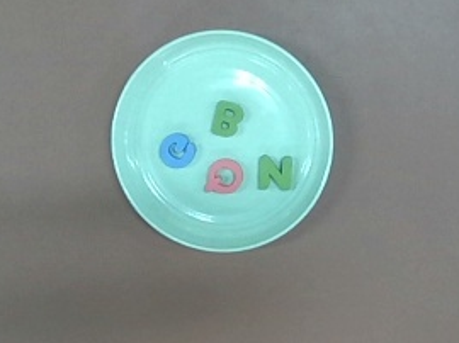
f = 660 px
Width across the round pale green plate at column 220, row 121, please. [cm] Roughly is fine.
20
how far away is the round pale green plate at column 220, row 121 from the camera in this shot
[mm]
606
